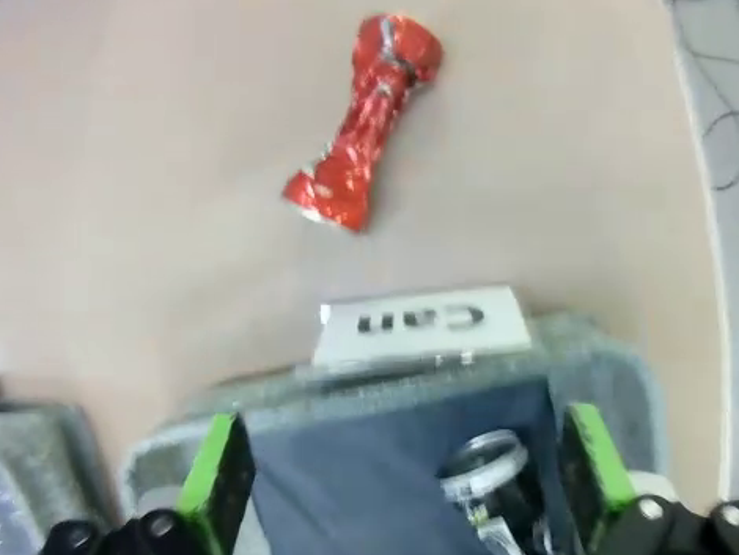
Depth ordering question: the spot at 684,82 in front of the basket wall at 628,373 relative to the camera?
No.
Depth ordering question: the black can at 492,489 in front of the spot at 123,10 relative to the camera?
Yes.
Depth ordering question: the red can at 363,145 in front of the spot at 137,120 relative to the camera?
Yes.
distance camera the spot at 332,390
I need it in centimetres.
27.8 centimetres from the camera.
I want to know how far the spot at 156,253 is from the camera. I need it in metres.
The depth is 0.363 metres.
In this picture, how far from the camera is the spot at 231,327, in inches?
The depth is 14.1 inches.
